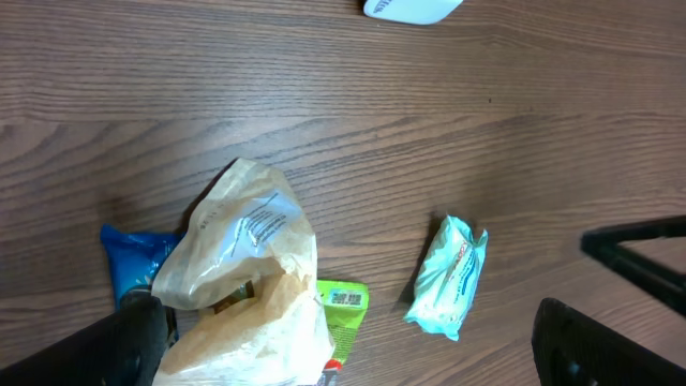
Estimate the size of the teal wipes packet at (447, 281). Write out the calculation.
Actual size: about 12.0 cm
Edges: (429, 333), (468, 225)
Size in pixels = sqrt((468 - 429)^2 + (333 - 225)^2) = 115 px
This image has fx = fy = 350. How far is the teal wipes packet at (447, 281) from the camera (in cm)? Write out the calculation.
Distance = focal length * actual size / size in pixels = 350 * 12.0 / 115 = 36.5 cm
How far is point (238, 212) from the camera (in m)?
0.24
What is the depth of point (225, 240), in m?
0.23
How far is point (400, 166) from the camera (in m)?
0.36
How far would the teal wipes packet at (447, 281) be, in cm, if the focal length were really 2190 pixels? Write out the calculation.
Distance = focal length * actual size / size in pixels = 2190 * 12.0 / 115 = 228.5 cm
